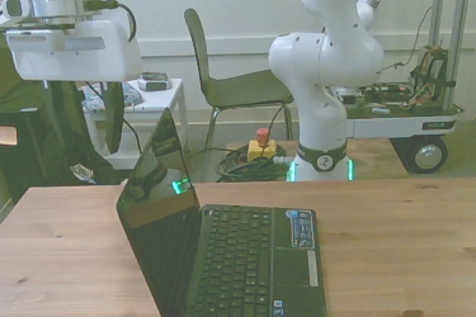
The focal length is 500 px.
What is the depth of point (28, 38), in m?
0.670
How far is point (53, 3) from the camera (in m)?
0.599
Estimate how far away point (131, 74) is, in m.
0.626
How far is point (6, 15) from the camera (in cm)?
65.0
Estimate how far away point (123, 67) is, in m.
0.614
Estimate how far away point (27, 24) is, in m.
0.644
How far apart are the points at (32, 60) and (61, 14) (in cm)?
10.5
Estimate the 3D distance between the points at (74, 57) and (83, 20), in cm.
5.1
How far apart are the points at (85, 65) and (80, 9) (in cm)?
6.6
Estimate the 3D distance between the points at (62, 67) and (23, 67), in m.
0.075
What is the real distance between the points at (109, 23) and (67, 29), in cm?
6.4
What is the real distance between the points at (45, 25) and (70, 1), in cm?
5.6
